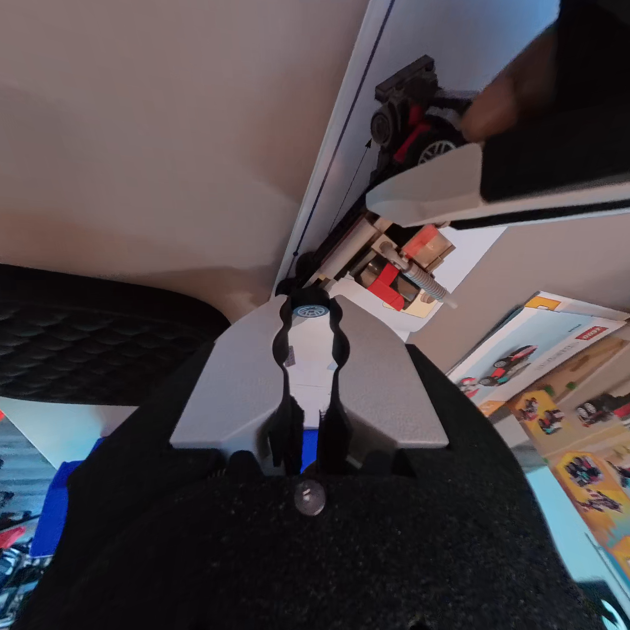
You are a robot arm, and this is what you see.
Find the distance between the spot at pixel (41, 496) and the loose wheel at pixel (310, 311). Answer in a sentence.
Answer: Going straight from the spot at pixel (41, 496) to the loose wheel at pixel (310, 311) covers 356.3 centimetres.
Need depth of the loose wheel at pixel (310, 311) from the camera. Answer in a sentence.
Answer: The range from the camera to the loose wheel at pixel (310, 311) is 14.3 centimetres.
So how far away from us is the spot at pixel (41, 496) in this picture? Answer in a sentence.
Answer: As far as I can tell, the spot at pixel (41, 496) is 229.0 centimetres from the camera.
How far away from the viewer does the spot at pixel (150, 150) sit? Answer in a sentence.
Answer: The spot at pixel (150, 150) appears at a camera distance of 11.9 centimetres.
